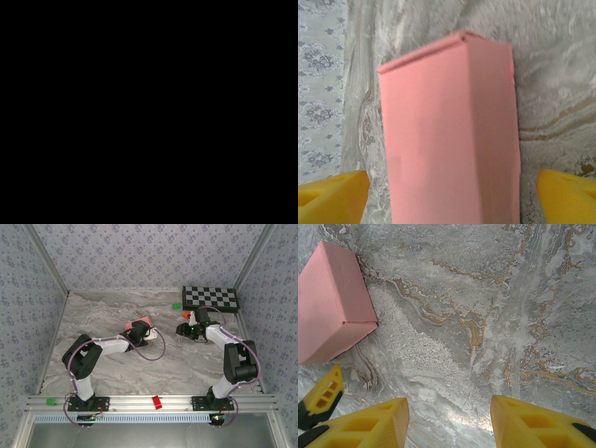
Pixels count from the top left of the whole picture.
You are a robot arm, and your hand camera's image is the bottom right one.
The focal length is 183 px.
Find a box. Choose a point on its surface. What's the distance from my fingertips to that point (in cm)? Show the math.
Where the fingertips would meet: at (449, 405), depth ≈ 9.3 cm
Box: at (330, 303), depth ≈ 19.9 cm
Forward = object depth - fingertip depth = 19.9 - 9.3 = 10.6 cm
Right of the fingertips ≈ -13.0 cm
Down from the fingertips ≈ -7.1 cm
Straight-line distance = √(forward² + right² + down²) = √(10.6² + (-13.0)² + (-7.1)²) = 18.2 cm
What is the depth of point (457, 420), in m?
0.17
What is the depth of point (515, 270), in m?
0.14
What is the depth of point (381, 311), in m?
0.22
